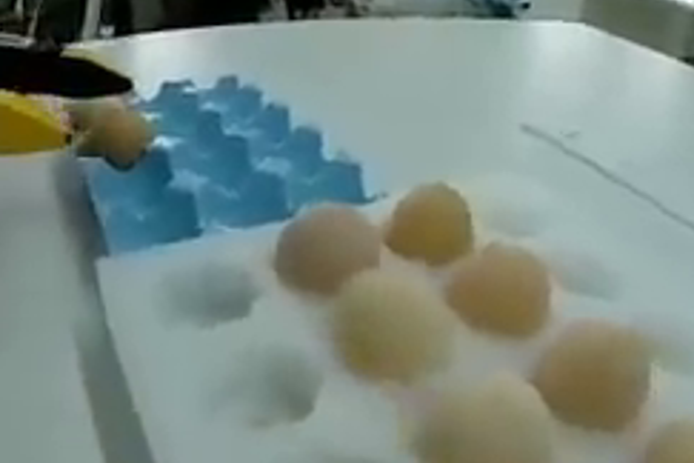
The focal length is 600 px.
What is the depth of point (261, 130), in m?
0.39
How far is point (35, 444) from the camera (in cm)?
19.2
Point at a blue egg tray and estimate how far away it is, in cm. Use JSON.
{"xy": [229, 167], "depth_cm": 33.6}
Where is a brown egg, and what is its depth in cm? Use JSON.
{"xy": [329, 241], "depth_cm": 23.6}
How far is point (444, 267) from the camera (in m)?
0.25
